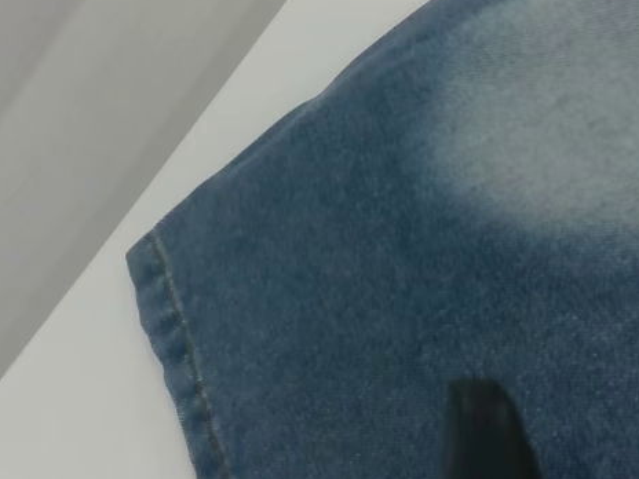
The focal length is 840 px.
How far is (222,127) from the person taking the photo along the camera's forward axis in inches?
12.68

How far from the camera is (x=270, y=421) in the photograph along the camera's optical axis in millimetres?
260

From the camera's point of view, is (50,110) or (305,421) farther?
(50,110)

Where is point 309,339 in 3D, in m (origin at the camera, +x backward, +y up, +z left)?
(-0.263, -0.031, 0.003)

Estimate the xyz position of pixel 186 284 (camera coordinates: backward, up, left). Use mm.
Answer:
(-300, -16, 47)

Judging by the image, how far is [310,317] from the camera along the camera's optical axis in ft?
0.872

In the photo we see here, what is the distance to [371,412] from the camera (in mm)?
246

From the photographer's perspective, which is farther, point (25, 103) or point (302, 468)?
point (25, 103)

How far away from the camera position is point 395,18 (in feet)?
0.991

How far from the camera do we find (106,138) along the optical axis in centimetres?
35.1

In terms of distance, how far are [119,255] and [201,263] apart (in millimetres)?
44

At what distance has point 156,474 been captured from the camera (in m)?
0.280

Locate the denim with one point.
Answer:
(444, 271)

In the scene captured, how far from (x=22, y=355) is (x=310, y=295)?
5.10 inches

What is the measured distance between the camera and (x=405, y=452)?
23.8cm

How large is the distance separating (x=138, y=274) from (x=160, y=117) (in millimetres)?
70

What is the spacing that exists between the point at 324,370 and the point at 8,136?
197 millimetres
